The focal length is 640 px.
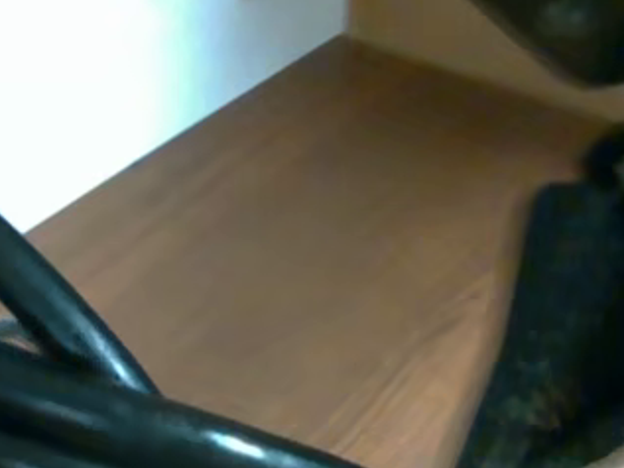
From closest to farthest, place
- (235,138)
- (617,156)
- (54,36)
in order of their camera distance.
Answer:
(617,156), (54,36), (235,138)

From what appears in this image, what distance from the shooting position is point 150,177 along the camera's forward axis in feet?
2.471

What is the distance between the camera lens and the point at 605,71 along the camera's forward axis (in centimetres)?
14.6

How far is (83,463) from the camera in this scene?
68 millimetres

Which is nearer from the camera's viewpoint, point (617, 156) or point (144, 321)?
point (617, 156)

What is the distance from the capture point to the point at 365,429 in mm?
512

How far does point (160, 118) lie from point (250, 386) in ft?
1.278

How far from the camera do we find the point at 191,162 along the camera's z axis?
2.557 feet

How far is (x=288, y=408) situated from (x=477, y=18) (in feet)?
2.036

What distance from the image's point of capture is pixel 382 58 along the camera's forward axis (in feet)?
3.233

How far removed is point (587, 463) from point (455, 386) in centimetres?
41.5

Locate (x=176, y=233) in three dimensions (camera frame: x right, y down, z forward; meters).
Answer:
(-0.148, -0.001, 0.682)

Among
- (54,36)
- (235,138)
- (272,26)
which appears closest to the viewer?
(54,36)

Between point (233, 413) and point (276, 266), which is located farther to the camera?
point (276, 266)

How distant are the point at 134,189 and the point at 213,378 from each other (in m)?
0.290

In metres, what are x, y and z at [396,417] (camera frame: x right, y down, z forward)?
(0.067, 0.150, 0.523)

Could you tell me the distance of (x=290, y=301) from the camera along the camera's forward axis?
61.4 cm

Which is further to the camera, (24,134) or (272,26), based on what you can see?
(272,26)

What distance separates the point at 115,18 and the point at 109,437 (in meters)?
0.674

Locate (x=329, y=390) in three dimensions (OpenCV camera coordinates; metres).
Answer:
(0.014, 0.133, 0.540)

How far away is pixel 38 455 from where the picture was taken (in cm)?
6.7

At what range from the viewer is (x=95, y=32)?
2.135 ft

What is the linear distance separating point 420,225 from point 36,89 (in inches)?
16.48
